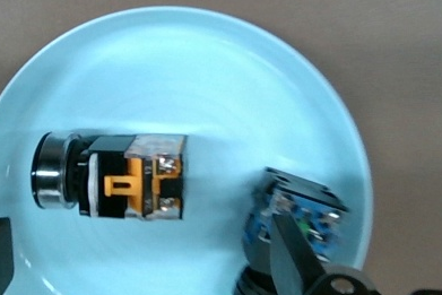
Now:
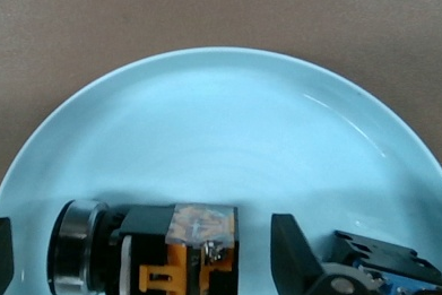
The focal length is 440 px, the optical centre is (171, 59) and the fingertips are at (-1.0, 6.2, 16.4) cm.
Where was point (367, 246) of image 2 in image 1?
[288, 179]
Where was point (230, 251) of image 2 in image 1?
[176, 163]
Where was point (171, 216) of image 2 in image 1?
[132, 141]
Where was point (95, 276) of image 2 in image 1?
[70, 188]
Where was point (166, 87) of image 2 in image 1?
[136, 38]
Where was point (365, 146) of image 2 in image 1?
[296, 100]
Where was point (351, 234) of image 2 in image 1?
[277, 170]
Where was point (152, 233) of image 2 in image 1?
[114, 150]
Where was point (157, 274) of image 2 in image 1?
[119, 182]
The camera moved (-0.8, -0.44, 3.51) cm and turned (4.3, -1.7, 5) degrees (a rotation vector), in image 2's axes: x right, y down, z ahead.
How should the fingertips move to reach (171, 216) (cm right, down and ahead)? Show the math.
Same point in image 1: (132, 141)
Lens distortion: small
Corrected for the turn = (132, 141) rotated by (-4.3, 1.7, -5) degrees = (153, 178)
Shift in y = 178 - 216 = -38 px
Pixels from centre = 178 - 59 = 119 px
Depth = (focal length · move down - pixels from centre · move ahead) / shift = (440 · (-0.44) - 119 · 3.51) / (-38) = (-193.6 - 417.69) / (-38) = -611.29 / (-38) = 16.1 cm
Right of the camera = (x - centre x) · depth / focal length = (171 - 171) · 16.1 / 440 = 0.0 cm
Down from the camera = (y - centre y) · depth / focal length = (216 - 59) · 16.1 / 440 = 5.7 cm
From the fingertips = (right, down, depth) - fingertips = (0.0, 5.7, 16.1) - (-1.0, 6.2, 16.4) = (1.0, -0.5, -0.3) cm
Between the fingers? yes
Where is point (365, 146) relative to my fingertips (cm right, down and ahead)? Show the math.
Same point in image 1: (296, 100)
Lens distortion: small
Corrected for the turn = (296, 100) rotated by (-4.3, 1.7, -5) degrees = (316, 122)
Shift in x = 316 - 365 = -49 px
Pixels from centre = 316 - 171 = 145 px
Depth = (focal length · move right - pixels from centre · move ahead) / shift = (440 · (-0.8) - 145 · 3.51) / (-49) = (-352 - 508.95) / (-49) = -860.95 / (-49) = 17.6 cm
Right of the camera = (x - centre x) · depth / focal length = (365 - 171) · 17.6 / 440 = 7.8 cm
Down from the camera = (y - centre y) · depth / focal length = (146 - 59) · 17.6 / 440 = 3.5 cm
From the fingertips = (right, down, depth) - fingertips = (7.8, 3.5, 17.6) - (-1.0, 6.2, 16.4) = (8.8, -2.7, 1.2) cm
Between the fingers? no
